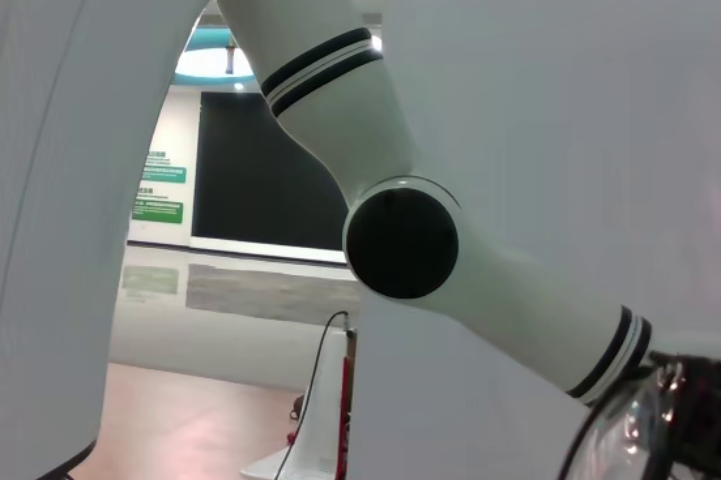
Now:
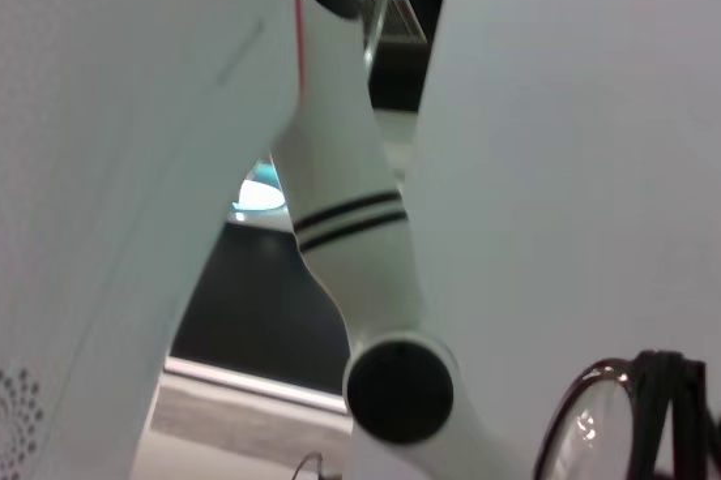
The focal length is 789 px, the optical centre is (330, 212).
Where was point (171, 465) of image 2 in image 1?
[209, 336]
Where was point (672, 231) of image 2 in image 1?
[670, 42]
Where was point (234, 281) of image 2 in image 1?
[242, 154]
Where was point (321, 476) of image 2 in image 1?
[349, 332]
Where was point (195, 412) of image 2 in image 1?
[224, 285]
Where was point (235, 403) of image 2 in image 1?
[262, 272]
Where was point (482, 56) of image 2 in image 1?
out of view
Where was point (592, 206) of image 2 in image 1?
[584, 28]
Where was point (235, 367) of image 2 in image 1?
[256, 237]
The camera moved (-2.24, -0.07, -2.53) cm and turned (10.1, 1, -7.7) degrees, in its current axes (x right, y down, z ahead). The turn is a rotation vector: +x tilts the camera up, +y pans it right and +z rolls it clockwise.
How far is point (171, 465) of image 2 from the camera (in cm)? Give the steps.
Match in image 1: (209, 336)
Lens distortion: small
Without the rotation = (209, 336) rotated by (-10.1, -1, 7.7) degrees = (163, 465)
Parallax in x = 163 - 171 = -8 px, too small to triangulate
Depth ~ 253.7 cm
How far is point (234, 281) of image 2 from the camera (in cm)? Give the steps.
Match in image 1: (242, 154)
Lens distortion: small
Without the rotation = (242, 154) rotated by (-10.1, -1, 7.7) degrees = (227, 281)
Parallax in x = 227 - 234 = -7 px, too small to triangulate
Depth ~ 319.5 cm
